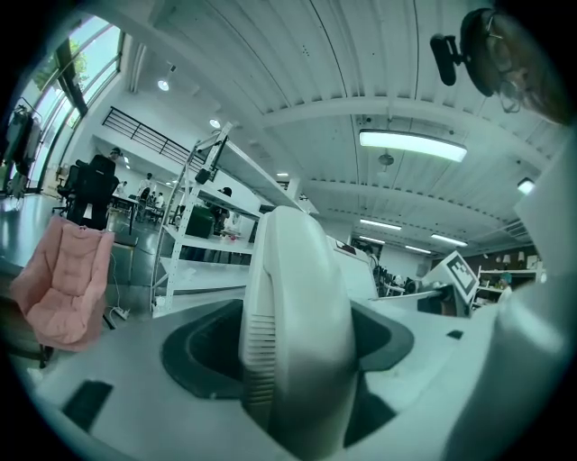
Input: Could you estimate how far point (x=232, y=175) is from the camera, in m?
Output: 1.667 m
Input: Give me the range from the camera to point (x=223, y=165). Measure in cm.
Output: 143.3 cm
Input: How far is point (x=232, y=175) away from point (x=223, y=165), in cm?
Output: 23.7 cm
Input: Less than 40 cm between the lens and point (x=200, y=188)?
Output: no
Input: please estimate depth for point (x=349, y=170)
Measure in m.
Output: 2.430 m
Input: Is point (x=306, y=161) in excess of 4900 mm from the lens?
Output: no
